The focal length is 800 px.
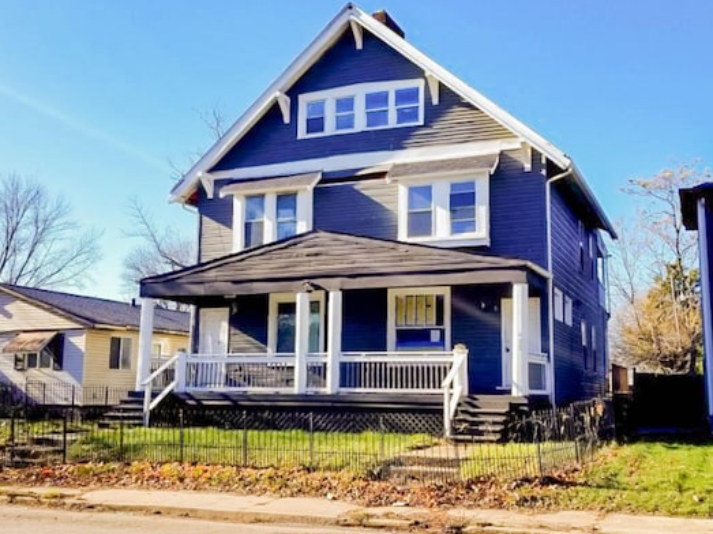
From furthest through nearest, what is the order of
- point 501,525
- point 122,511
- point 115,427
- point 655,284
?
point 655,284 > point 115,427 > point 122,511 > point 501,525

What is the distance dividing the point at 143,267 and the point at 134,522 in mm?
50654

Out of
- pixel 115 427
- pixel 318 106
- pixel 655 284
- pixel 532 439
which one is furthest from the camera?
pixel 655 284

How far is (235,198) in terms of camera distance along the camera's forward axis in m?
21.3

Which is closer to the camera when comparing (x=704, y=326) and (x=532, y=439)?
(x=532, y=439)

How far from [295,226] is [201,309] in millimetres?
3436

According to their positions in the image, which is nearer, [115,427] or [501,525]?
[501,525]

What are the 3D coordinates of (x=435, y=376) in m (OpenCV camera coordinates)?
(1.68, 2.33, 17.05)

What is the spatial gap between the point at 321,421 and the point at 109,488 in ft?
18.0

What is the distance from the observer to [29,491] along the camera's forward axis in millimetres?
12171

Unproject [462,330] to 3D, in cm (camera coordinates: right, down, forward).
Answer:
(247, 147, 1853)

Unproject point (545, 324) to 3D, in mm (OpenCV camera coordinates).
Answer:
(4402, 1345, 18488)

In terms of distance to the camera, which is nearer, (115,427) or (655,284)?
(115,427)

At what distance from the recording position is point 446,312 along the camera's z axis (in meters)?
18.7

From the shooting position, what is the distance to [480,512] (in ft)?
31.1

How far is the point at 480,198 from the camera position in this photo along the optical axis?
18.5 m

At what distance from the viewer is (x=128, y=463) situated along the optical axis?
1350 cm

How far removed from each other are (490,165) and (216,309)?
319 inches

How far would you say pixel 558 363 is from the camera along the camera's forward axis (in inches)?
770

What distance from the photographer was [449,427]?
15132 mm

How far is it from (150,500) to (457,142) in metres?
11.5

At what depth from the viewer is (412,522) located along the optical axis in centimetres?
917

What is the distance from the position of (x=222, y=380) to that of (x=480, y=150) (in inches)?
317
